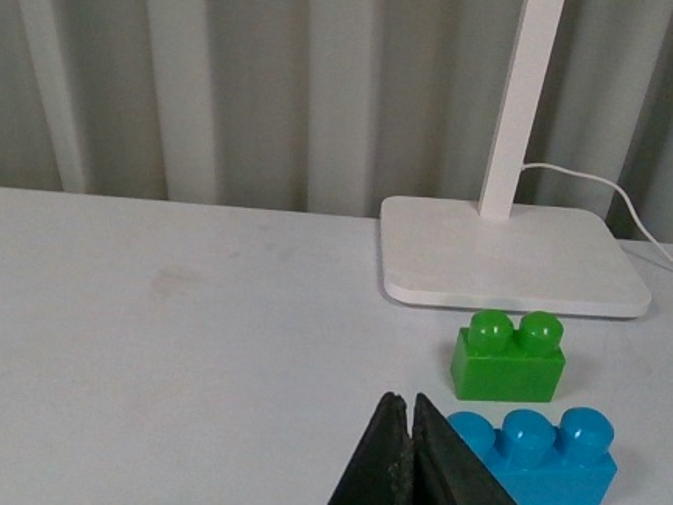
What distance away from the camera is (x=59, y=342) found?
457mm

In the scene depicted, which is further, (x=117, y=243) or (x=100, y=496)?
(x=117, y=243)

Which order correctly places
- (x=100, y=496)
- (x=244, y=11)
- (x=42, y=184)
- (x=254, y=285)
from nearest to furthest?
(x=100, y=496) < (x=254, y=285) < (x=244, y=11) < (x=42, y=184)

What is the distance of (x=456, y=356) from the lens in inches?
16.83

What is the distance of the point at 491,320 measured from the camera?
393 mm

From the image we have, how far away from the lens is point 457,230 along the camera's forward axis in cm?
59.0

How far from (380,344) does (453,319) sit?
2.76 inches

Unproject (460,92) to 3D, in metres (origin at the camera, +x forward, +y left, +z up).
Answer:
(0.629, -0.124, 0.158)

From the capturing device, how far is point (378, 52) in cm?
59.4

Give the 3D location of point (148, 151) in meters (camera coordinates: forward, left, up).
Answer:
(0.694, 0.207, 0.111)

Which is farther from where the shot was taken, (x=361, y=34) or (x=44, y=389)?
(x=361, y=34)

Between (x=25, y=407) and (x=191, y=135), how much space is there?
33.8cm

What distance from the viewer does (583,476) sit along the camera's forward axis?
0.32 metres

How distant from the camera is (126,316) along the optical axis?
0.49 m

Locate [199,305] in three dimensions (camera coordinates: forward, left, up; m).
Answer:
(0.504, 0.111, -0.043)

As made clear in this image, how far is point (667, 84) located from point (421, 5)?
9.75 inches

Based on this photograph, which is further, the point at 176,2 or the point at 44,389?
the point at 176,2

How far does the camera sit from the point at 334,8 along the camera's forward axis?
1.895 feet

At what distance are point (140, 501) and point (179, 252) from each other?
281 millimetres

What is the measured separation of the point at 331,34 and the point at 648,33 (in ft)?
0.92

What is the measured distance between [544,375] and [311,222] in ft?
1.02

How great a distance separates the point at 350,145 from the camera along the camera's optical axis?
63.7cm

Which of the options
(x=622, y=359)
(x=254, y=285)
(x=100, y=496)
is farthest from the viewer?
(x=254, y=285)
